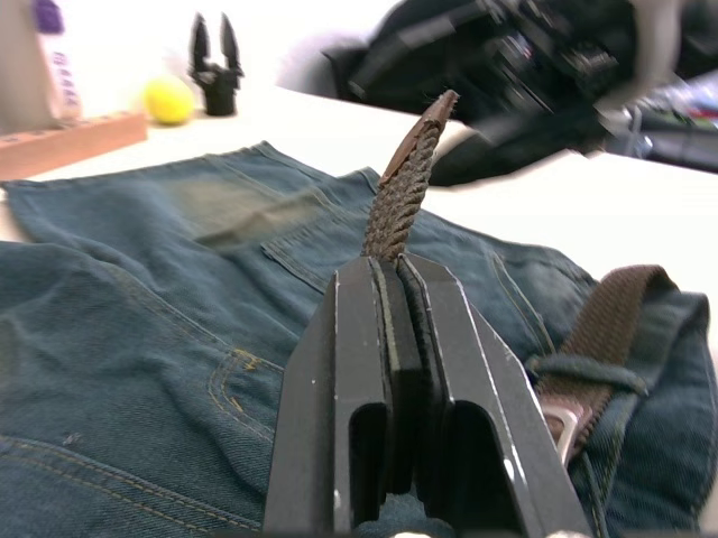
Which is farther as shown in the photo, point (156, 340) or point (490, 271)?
point (490, 271)

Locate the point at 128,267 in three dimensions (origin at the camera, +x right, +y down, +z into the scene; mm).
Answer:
(-152, 1, 292)

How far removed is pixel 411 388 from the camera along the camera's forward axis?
61 millimetres

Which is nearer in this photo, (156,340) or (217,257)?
(156,340)

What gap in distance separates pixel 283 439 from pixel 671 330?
277 mm

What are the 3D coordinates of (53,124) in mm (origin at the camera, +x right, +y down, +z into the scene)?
(-355, -165, 509)

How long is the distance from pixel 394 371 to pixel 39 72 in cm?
59.7

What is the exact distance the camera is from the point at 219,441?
0.193m

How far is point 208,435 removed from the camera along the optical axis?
0.196 meters

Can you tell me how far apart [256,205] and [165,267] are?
0.456ft

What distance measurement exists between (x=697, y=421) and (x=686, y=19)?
18.0cm

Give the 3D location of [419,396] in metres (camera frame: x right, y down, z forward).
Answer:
(0.009, 0.019, 0.062)

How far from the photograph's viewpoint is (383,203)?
11.2cm

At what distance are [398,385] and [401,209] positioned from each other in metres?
0.050

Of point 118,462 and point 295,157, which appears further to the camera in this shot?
point 295,157

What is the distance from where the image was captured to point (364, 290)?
7.2 centimetres

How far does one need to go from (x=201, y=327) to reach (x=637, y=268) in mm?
272

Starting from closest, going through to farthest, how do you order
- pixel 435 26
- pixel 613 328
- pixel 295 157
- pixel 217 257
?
pixel 435 26, pixel 613 328, pixel 217 257, pixel 295 157

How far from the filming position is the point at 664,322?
255mm

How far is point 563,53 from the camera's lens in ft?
0.619

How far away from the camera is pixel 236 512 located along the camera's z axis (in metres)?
0.172

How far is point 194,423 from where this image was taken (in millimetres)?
201

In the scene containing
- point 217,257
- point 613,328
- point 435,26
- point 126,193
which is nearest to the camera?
point 435,26
